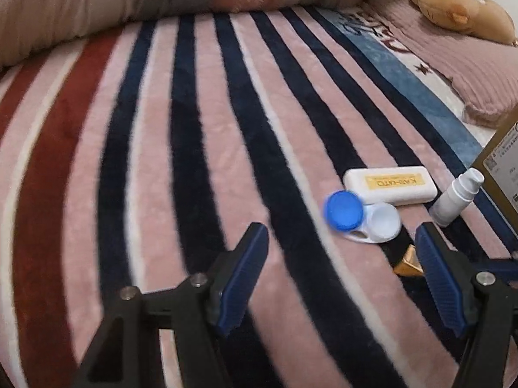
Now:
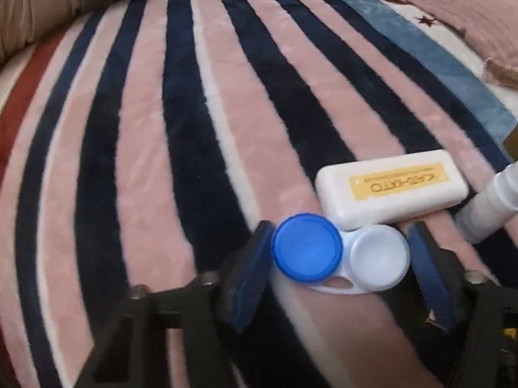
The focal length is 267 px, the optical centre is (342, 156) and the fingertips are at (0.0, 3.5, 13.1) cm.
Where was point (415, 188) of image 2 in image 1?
[404, 186]
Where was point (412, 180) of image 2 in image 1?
[402, 181]
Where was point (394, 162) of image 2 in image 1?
[391, 170]
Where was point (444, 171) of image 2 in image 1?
[422, 178]
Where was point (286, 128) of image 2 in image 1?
[324, 145]
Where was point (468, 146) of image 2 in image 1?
[441, 167]
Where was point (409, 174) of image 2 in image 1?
[400, 178]
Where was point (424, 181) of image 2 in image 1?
[409, 183]
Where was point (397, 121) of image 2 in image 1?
[394, 147]
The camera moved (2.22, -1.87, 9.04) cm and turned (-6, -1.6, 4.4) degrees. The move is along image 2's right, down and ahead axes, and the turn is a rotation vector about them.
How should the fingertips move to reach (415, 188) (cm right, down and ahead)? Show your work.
Same point in image 1: (404, 186)
Lens distortion: small
Corrected for the turn = (404, 186) rotated by (6, 1.6, -4.4) degrees = (413, 153)
Disparity in y = 153 - 188 = -35 px
Pixels from centre = 153 - 156 = -3 px
Depth = (focal length * move down - pixels from centre * move ahead) / disparity = (267 * (-1.87) - (-3) * 9.04) / (-35) = (-499.29 - (-27.12)) / (-35) = -472.17 / (-35) = 13.5 cm
Right of the camera = (x - centre x) * depth / focal length = (415 - 342) * 13.5 / 267 = 3.7 cm
Down from the camera = (y - centre y) * depth / focal length = (188 - 156) * 13.5 / 267 = 1.6 cm
From the fingertips = (right, down, depth) - fingertips = (3.7, 1.6, 13.5) - (0.0, 3.5, 13.1) = (3.7, -1.9, 0.4) cm
Between the fingers? maybe
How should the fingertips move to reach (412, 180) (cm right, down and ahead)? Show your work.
Same point in image 1: (402, 181)
Lens distortion: small
Corrected for the turn = (402, 181) rotated by (6, 1.6, -4.4) degrees = (410, 148)
Disparity in y = 148 - 180 = -32 px
Pixels from centre = 148 - 156 = -8 px
Depth = (focal length * move down - pixels from centre * move ahead) / disparity = (267 * (-1.87) - (-8) * 9.04) / (-32) = (-499.29 - (-72.32)) / (-32) = -426.97 / (-32) = 13.3 cm
Right of the camera = (x - centre x) * depth / focal length = (412 - 342) * 13.3 / 267 = 3.5 cm
Down from the camera = (y - centre y) * depth / focal length = (180 - 156) * 13.3 / 267 = 1.2 cm
From the fingertips = (right, down, depth) - fingertips = (3.5, 1.2, 13.3) - (0.0, 3.5, 13.1) = (3.5, -2.3, 0.2) cm
Between the fingers? no
